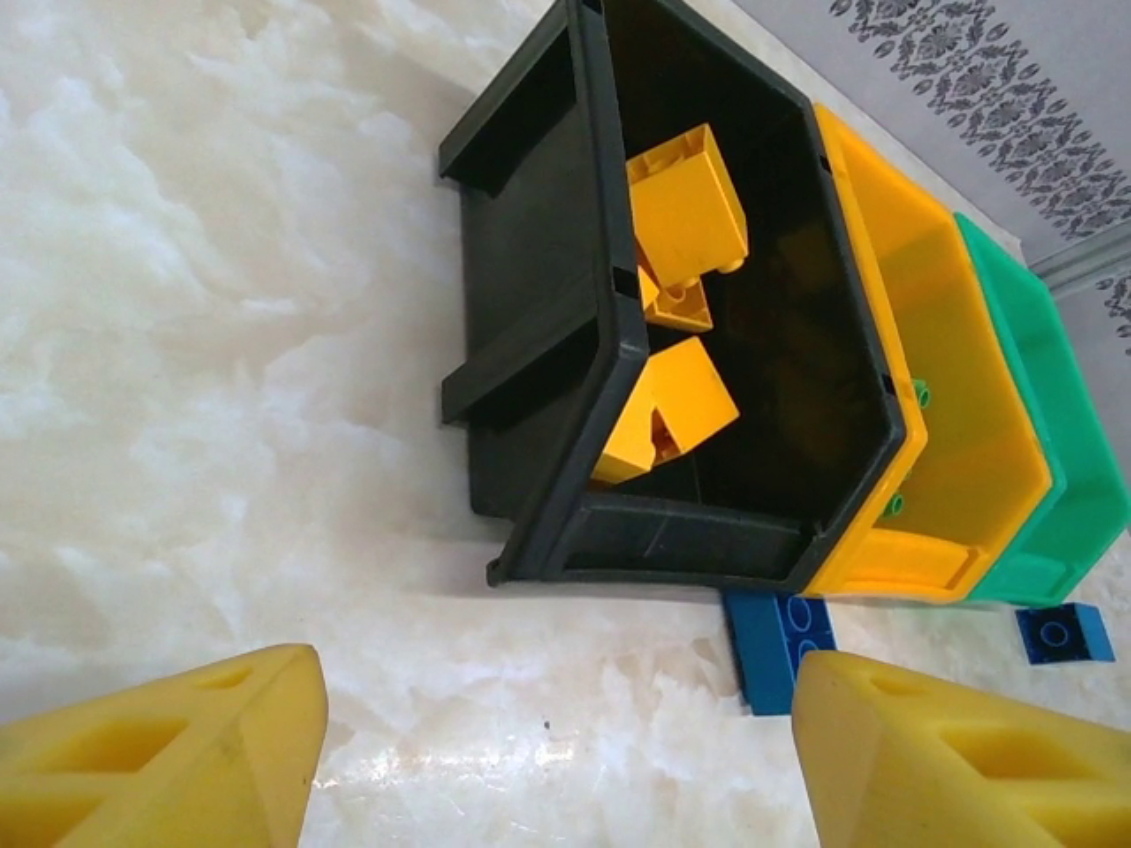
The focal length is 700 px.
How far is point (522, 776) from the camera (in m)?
0.182
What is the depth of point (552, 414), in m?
0.171
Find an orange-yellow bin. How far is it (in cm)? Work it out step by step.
Location: (979, 477)
Opposite edges: (927, 599), (936, 200)
Apparent size = √((936 − 927)² + (599 − 200)²) = 399 px
Real size ≈ 18.2 cm
Distance from the camera = focal length × real size ÷ apparent size = 700 × 18.2 ÷ 399 = 31.9 cm
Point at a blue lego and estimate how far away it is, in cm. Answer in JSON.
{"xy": [774, 628], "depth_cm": 23.4}
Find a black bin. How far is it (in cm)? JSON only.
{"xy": [610, 78], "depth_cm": 17.6}
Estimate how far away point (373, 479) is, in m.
0.185
